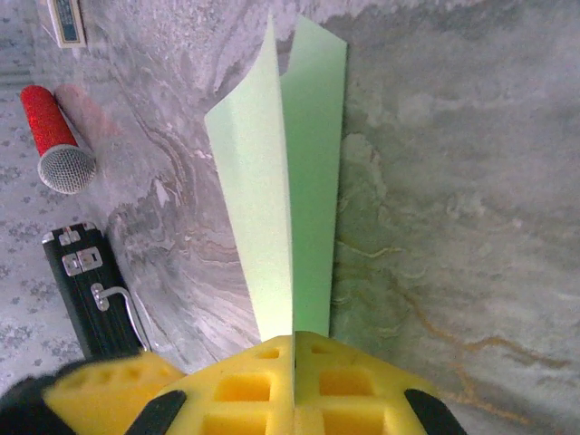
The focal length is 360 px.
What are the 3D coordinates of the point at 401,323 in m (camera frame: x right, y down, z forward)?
(0.028, 0.027, 0.090)

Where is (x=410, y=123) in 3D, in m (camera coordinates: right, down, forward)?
(0.024, -0.019, 0.071)

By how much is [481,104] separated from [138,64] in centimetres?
18.2

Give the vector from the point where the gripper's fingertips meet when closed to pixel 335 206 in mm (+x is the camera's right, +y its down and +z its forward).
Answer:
(11, -39, 2)

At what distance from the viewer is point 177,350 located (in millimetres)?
328

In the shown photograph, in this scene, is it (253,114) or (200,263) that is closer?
(253,114)

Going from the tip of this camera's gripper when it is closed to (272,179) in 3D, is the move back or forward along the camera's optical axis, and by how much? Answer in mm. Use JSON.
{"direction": "forward", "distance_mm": 22}

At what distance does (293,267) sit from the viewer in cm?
12.0

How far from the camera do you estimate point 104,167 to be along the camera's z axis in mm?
345

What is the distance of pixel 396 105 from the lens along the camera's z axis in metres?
0.072

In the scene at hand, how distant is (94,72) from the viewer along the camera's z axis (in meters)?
0.269

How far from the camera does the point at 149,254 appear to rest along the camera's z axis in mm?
299

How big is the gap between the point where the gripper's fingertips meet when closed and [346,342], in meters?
0.024

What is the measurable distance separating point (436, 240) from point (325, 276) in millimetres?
42

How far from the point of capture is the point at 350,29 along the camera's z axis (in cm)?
7.6

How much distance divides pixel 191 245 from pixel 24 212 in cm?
63.0

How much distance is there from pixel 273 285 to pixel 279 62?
79 mm

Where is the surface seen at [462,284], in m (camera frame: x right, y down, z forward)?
(0.035, 0.014, 0.072)

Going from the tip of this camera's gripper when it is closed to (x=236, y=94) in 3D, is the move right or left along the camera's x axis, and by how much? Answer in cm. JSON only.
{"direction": "left", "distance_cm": 2.0}

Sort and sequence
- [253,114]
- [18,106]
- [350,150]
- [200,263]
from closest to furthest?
[350,150] < [253,114] < [200,263] < [18,106]

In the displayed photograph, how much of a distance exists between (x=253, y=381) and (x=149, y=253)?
9.83 inches

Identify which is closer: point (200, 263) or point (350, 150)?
point (350, 150)

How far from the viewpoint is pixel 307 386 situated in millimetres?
65

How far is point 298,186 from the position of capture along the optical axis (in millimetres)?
105

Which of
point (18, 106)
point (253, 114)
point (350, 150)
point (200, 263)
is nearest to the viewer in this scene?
point (350, 150)

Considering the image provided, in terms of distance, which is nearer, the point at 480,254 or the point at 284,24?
the point at 480,254

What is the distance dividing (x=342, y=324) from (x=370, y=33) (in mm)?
81
